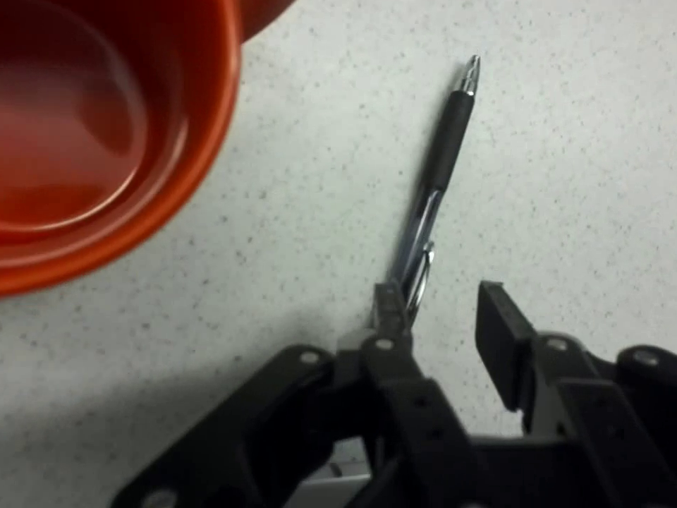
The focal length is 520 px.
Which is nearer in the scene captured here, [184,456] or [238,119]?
[184,456]

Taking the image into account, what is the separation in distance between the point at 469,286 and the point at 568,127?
9.5 cm

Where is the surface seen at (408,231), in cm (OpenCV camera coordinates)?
(2.9, -1.0, 21.4)

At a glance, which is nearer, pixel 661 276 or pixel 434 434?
pixel 434 434

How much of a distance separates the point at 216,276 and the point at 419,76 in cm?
11.6

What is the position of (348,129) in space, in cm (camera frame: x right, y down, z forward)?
(0.4, -4.8, 20.1)

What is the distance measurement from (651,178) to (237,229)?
22.8 cm

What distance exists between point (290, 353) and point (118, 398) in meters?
0.083

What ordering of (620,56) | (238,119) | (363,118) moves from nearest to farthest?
(238,119) < (363,118) < (620,56)

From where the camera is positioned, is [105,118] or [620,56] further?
[620,56]

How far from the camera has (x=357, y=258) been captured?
20.6 cm

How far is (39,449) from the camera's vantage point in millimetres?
163

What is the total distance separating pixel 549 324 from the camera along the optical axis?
0.252 m

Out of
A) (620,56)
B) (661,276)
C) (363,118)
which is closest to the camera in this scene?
(363,118)

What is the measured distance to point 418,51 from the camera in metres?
0.213

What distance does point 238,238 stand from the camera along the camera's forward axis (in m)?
0.186

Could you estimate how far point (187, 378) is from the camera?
18.1cm

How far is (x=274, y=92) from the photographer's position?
7.42 inches

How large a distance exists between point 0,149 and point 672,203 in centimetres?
31.4

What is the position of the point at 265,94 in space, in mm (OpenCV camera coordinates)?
(-26, -57, 187)

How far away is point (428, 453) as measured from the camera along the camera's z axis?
0.083 meters

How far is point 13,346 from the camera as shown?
15.8cm

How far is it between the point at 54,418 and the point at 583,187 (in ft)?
0.808
